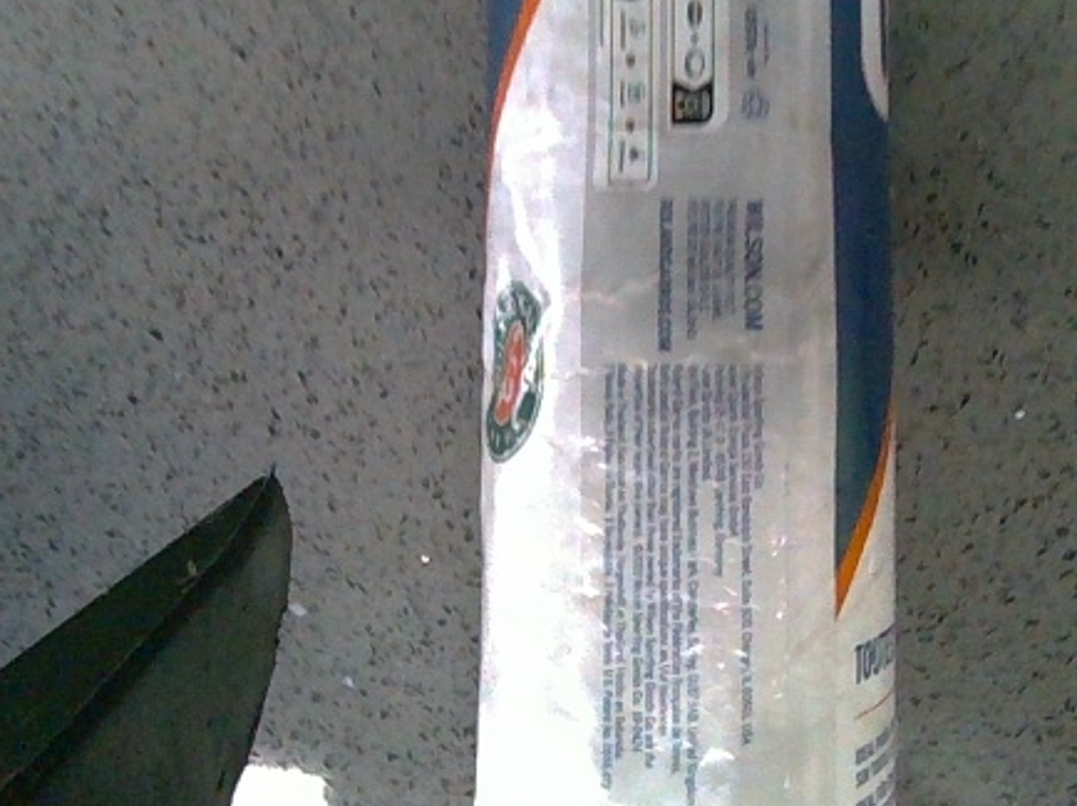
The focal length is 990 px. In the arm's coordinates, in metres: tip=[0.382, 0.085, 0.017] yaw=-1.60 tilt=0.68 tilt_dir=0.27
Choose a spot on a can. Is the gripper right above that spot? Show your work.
Can: pixel (676, 358)
Where the gripper would land: (727, 481)
Gap right in the image ≈ -0.008 m
Gap up in the image ≈ 0.019 m
Image right, in the arm's axes = (cos(yaw), sin(yaw)) = (cos(-1.60), sin(-1.60)) = (-0.029, -1.000)
Image up, in the arm's axes = (-sin(yaw), cos(yaw)) = (1.000, -0.029)
Move = gap right * image right + gap up * image up = -0.008 * (-0.029, -1.000) + 0.019 * (1.000, -0.029) = (0.019, 0.007) m
New position = tip + move = (0.382, 0.085) + (0.019, 0.007) = (0.401, 0.092) m
Length of the move = sqrt(0.019^2 + 0.007^2) = 0.02025 m
Lined up (within 0.02 m)? 0.02025 >= 0.02, so no
